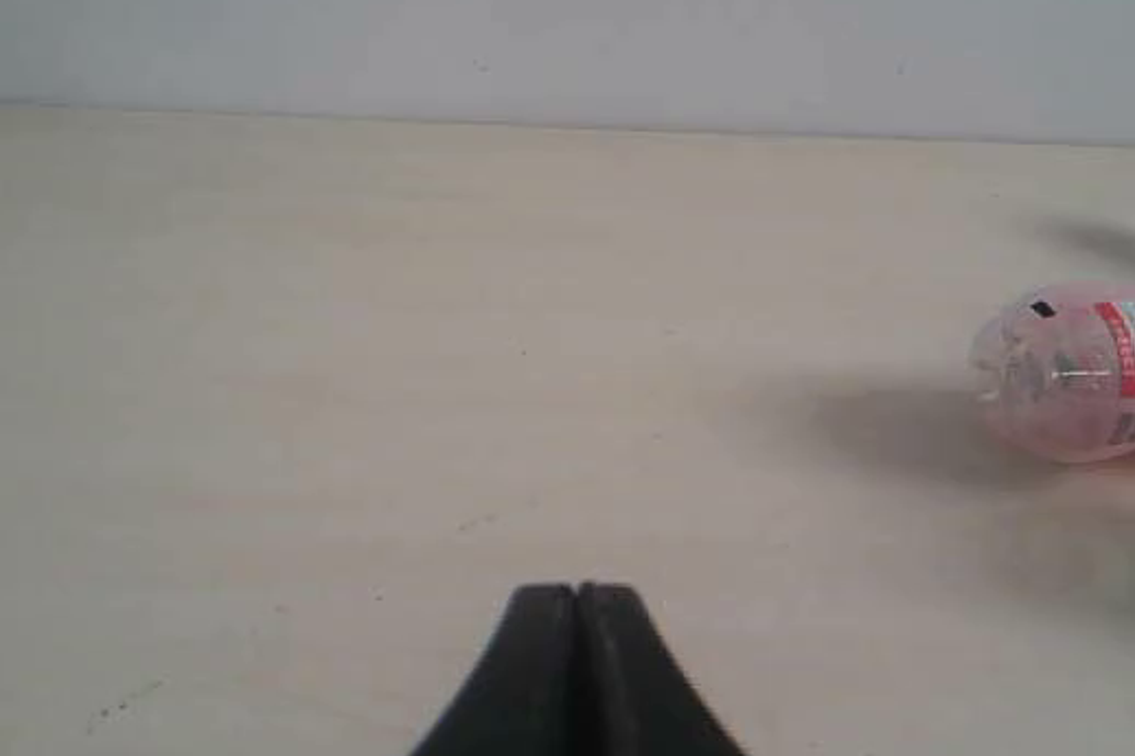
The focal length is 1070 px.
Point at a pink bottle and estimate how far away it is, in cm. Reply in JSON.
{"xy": [1096, 371], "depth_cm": 38.0}
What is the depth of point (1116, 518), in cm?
39.8
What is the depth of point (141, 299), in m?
0.49
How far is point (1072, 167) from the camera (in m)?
0.66
